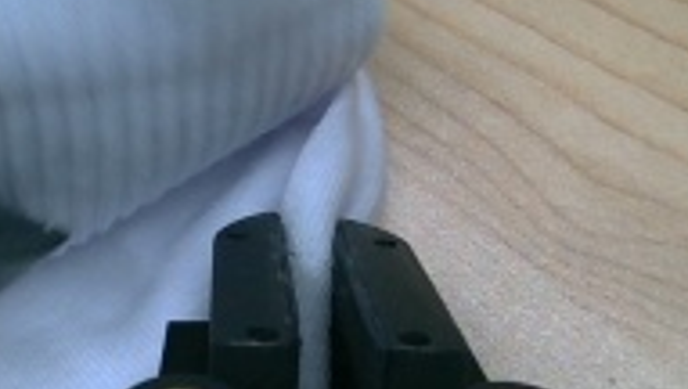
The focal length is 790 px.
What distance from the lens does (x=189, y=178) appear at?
0.104 m

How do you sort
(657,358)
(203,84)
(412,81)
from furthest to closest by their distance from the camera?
(412,81) > (657,358) > (203,84)

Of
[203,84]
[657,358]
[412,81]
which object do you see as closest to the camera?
[203,84]

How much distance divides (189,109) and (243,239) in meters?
0.017

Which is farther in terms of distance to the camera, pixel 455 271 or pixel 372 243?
pixel 455 271

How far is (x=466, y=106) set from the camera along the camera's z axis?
5.24 inches

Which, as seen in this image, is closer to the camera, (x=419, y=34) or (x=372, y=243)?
(x=372, y=243)

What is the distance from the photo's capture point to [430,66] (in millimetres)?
137

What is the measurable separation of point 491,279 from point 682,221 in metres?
0.030

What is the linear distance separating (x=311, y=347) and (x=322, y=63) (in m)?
0.037

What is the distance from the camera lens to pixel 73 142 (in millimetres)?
88

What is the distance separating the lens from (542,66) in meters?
0.137

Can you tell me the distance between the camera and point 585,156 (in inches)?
5.07

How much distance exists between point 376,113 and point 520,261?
32mm

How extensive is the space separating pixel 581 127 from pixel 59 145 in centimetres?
8.3

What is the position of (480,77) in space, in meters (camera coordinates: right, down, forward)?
(0.022, -0.019, 0.136)

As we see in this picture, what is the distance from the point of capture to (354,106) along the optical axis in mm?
117

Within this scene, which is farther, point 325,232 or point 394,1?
point 394,1

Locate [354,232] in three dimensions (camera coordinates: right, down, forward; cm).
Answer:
(0.1, 0.5, 9.6)

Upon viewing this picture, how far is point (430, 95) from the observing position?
134 millimetres

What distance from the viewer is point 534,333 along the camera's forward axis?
0.377 feet

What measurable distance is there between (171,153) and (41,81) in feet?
0.065

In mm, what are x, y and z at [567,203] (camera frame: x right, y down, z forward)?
(33, 2, 125)
